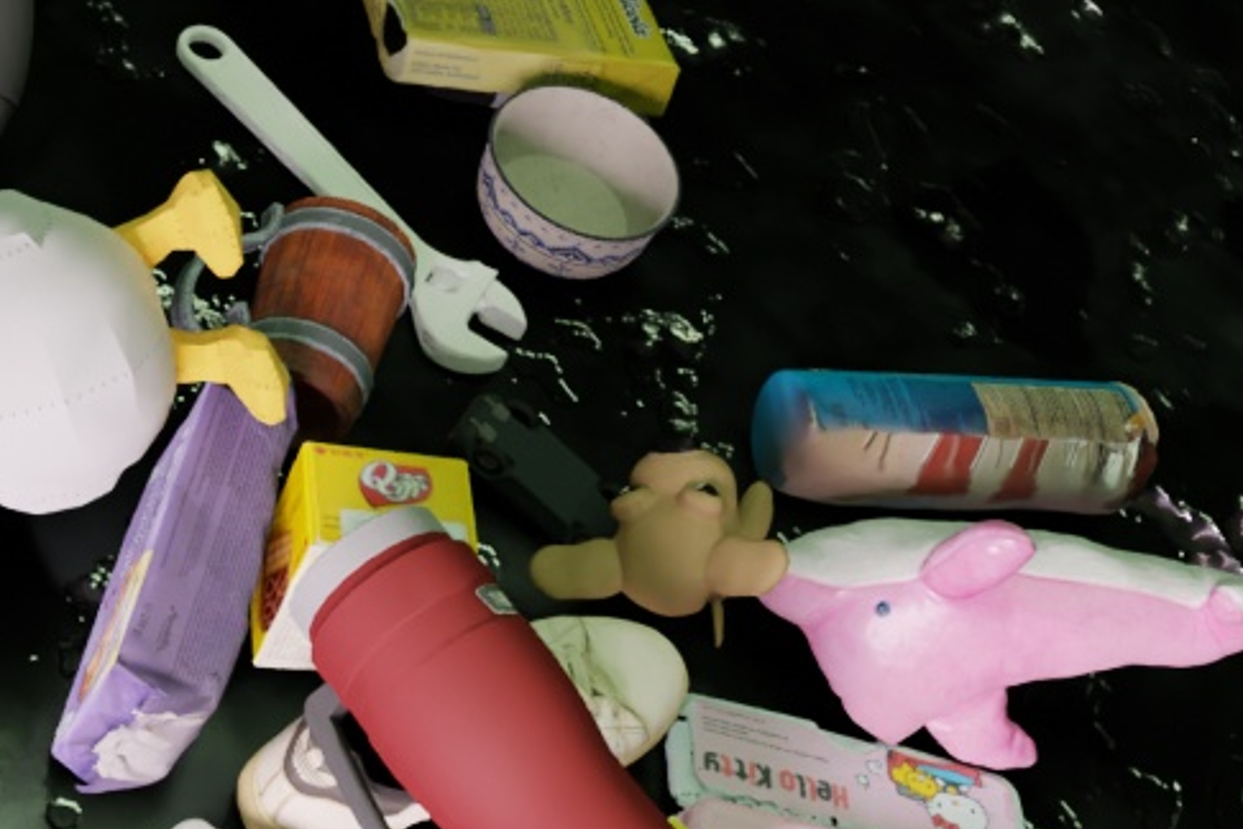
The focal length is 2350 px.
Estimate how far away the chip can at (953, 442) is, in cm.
132.8
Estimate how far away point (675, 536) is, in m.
1.139
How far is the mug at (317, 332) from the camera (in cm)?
120.2
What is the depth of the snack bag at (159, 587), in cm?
108.8
